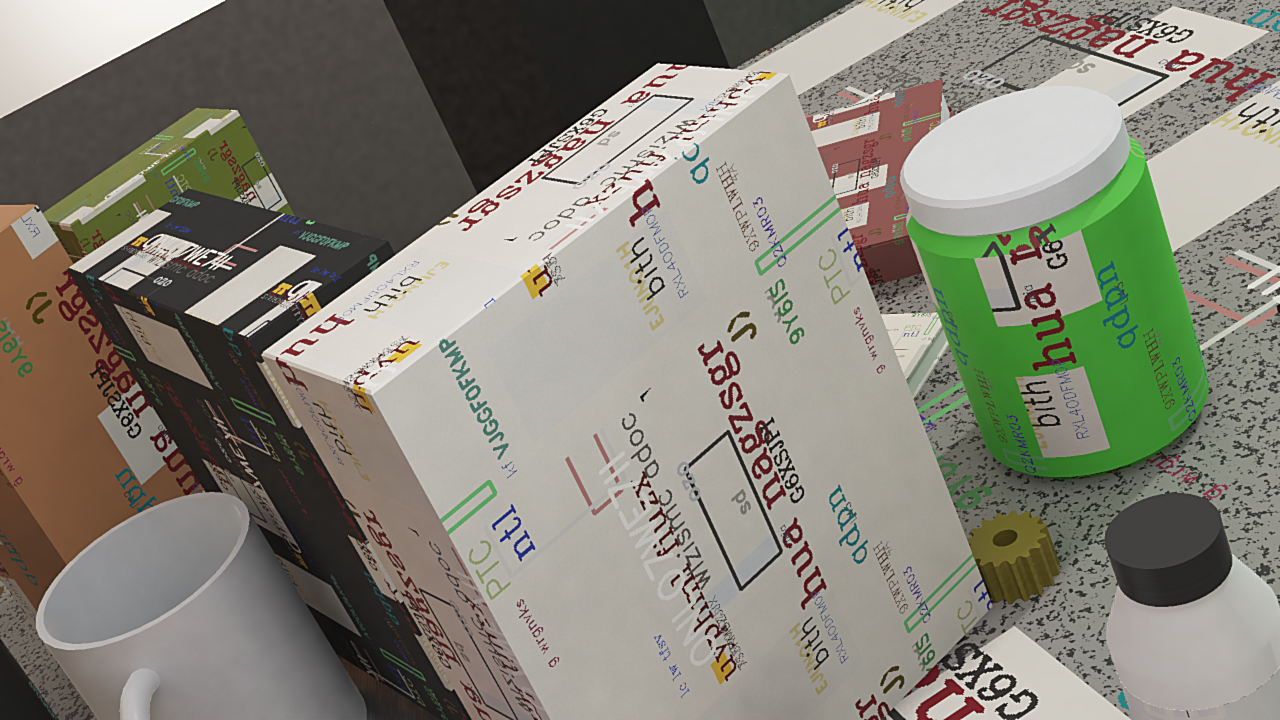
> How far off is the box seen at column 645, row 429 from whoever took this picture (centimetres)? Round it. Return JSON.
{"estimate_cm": 54}
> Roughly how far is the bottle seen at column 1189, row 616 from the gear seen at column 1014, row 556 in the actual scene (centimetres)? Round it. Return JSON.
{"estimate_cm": 16}
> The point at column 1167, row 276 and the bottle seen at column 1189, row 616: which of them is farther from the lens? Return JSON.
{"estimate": "point at column 1167, row 276"}
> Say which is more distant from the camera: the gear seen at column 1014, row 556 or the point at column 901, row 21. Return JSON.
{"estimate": "point at column 901, row 21"}
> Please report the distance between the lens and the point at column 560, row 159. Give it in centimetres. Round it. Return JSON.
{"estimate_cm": 56}
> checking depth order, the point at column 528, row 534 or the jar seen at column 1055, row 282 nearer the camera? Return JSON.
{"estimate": "point at column 528, row 534"}
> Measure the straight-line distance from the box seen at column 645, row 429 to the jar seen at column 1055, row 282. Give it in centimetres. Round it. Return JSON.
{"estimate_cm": 18}
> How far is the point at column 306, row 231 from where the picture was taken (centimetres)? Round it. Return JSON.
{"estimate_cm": 67}
